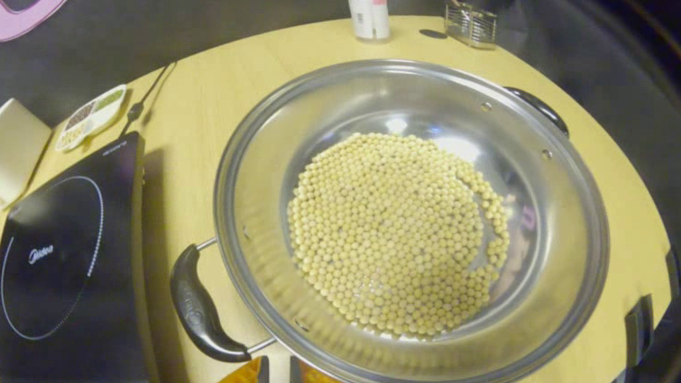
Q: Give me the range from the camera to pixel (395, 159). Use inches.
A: 11.0 in
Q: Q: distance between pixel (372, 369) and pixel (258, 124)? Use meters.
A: 0.224 m
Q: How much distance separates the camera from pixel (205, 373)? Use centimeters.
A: 16.9 cm
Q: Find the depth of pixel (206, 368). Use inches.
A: 6.8 in
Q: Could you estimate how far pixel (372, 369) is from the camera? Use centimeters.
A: 13.6 cm
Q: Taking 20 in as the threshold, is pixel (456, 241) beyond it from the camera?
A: no
